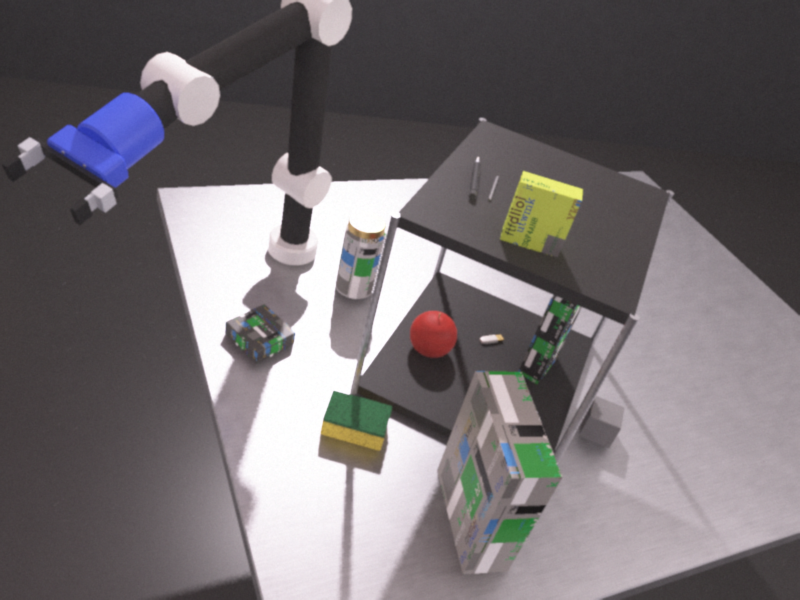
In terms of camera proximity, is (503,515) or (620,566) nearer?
(503,515)

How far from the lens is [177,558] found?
1.628 metres

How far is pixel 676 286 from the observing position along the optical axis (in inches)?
59.37

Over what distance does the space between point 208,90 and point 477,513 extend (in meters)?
0.642

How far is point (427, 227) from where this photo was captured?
2.914 ft

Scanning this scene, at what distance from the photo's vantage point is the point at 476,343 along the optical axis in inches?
47.99

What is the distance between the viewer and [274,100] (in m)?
3.332

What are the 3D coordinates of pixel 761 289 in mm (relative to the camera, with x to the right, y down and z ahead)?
(786, -23, 1567)

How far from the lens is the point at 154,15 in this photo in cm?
299.4

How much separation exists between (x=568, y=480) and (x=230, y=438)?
49.1 centimetres

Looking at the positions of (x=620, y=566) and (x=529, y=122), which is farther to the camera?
(x=529, y=122)

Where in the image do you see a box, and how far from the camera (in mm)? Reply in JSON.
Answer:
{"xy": [541, 214], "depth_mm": 865}

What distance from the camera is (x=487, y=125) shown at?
1141mm

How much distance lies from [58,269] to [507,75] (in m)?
2.209

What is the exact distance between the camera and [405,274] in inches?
53.23

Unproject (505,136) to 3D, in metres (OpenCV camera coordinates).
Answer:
(0.165, -0.255, 1.125)

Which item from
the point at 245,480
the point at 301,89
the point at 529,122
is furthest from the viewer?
the point at 529,122

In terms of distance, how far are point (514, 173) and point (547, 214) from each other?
0.637 ft
